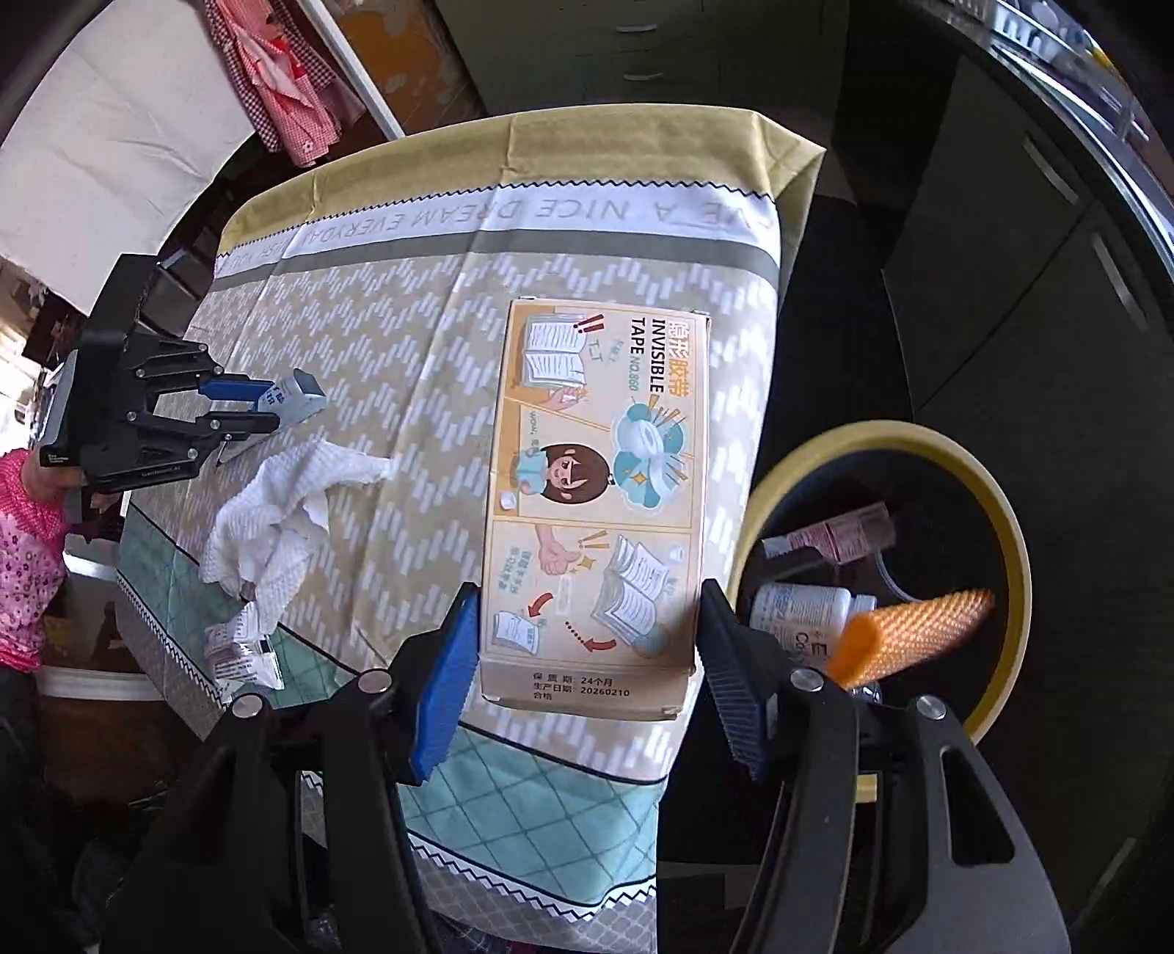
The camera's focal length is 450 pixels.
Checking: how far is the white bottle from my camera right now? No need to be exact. 257 mm.
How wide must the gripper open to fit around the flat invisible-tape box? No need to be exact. 58 mm.
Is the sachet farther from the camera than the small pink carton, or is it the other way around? The small pink carton.
